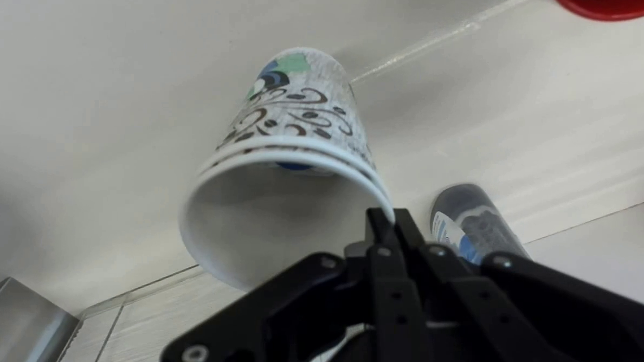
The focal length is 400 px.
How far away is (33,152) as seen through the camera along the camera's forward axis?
0.976 feet

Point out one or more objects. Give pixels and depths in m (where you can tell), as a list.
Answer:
- red-and-white mug [609,0]
- swirl-print paper cups [305,112]: 0.157 m
- dish-soap bottle [474,219]: 0.296 m

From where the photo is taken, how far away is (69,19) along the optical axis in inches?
9.85

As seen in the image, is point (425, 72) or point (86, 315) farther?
point (86, 315)

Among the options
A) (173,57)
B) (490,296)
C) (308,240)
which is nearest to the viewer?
(490,296)

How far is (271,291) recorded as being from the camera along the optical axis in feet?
0.347

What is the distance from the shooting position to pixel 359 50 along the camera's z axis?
0.881ft

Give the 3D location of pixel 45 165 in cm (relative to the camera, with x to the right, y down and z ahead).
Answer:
(-21.2, -1.2, 30.4)

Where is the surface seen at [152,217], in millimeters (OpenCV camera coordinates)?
(-144, 31, 336)

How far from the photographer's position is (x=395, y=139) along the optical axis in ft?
1.005

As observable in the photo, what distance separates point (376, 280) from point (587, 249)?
1.059ft

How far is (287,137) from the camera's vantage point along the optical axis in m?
0.140

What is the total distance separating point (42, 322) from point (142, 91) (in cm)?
25.7

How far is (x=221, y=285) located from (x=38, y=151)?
6.88 inches

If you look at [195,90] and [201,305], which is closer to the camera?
[195,90]

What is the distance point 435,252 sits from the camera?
12.7 cm

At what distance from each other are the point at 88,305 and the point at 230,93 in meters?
0.271

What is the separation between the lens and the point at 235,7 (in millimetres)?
251
